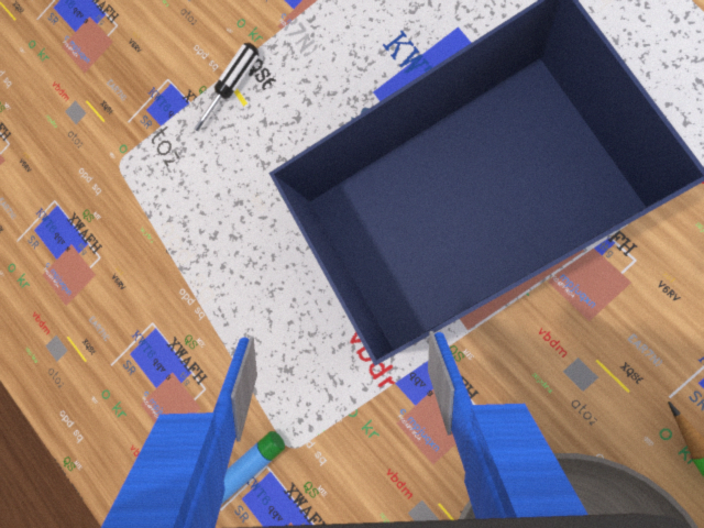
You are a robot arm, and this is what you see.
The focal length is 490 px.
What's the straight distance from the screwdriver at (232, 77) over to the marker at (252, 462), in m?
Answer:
0.305m.
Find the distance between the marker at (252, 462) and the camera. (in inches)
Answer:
14.4in.
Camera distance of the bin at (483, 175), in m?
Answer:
0.365m.
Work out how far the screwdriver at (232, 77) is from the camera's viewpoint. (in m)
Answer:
0.403m.
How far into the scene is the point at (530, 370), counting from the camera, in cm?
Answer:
34.9cm.
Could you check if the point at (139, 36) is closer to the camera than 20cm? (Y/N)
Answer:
N.
